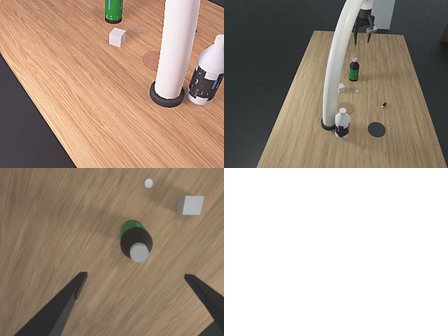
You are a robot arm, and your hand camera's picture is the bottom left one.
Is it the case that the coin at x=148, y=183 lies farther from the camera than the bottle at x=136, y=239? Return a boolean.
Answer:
true
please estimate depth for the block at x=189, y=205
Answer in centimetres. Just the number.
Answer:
31.0
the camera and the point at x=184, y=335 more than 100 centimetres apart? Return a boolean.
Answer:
false
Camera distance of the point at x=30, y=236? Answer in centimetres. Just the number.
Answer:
40.6
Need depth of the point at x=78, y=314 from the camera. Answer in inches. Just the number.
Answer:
19.6
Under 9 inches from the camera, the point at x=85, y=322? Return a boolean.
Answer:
false
